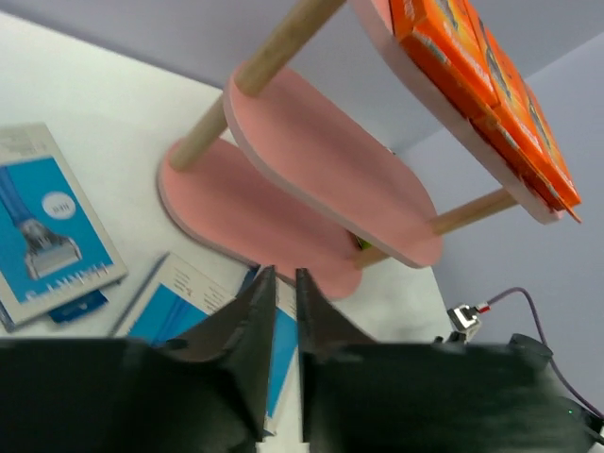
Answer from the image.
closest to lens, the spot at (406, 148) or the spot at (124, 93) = spot at (124, 93)
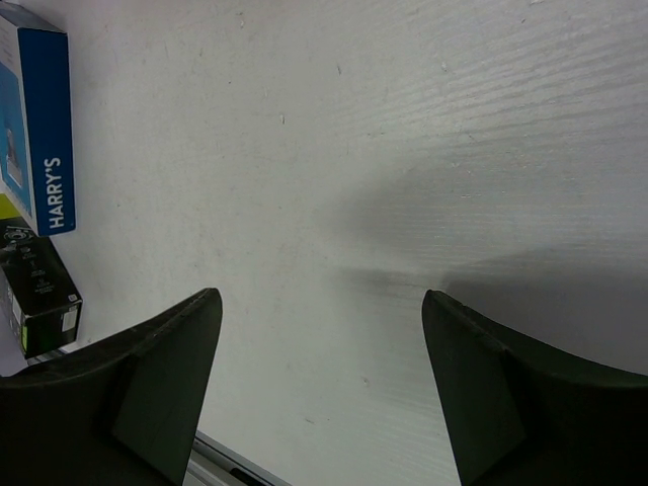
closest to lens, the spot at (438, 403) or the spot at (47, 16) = spot at (438, 403)
